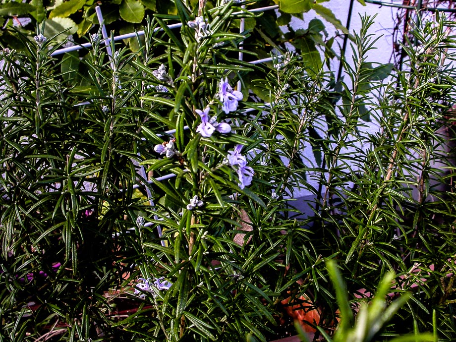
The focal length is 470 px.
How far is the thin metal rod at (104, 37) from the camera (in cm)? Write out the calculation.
Endpoints: (96, 6), (114, 69)
Real span ≈ 6.1 cm
Apparent span = √((114 - 96)² + (69 - 6)²) = 66 px
Depth = focal length × real span / apparent span = 470 × 6.1 / 66 = 43.4 cm
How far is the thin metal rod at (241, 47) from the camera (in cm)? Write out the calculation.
Endpoints: (243, 4), (238, 91)
Real span ≈ 8.9 cm
Apparent span = √((243 - 238)² + (91 - 4)²) = 87 px
Depth = focal length × real span / apparent span = 470 × 8.9 / 87 = 48.1 cm
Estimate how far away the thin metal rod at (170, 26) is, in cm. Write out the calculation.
Endpoints: (52, 53), (275, 6)
Real span ≈ 21.0 cm
Apparent span = √((275 - 52)² + (53 - 6)²) = 228 px
Depth = focal length × real span / apparent span = 470 × 21.0 / 228 = 43.3 cm
